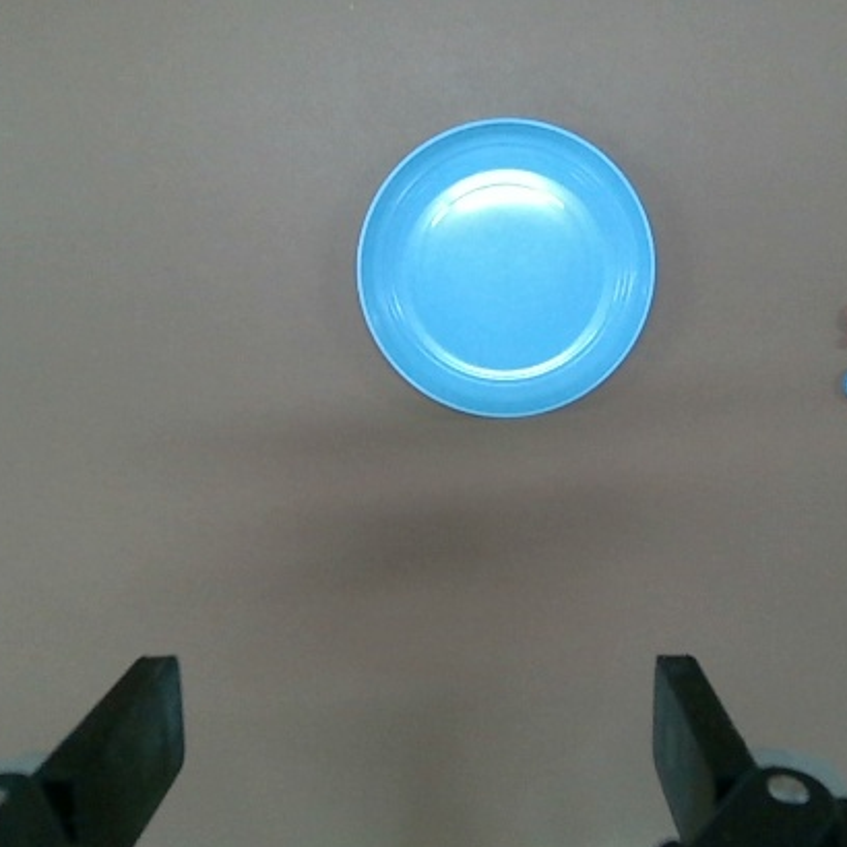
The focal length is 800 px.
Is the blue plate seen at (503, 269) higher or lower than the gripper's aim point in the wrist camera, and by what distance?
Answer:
up 9.7 cm
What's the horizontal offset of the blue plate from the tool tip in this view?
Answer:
right 3.1 cm
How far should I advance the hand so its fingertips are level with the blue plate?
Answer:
roughly 39.7 cm
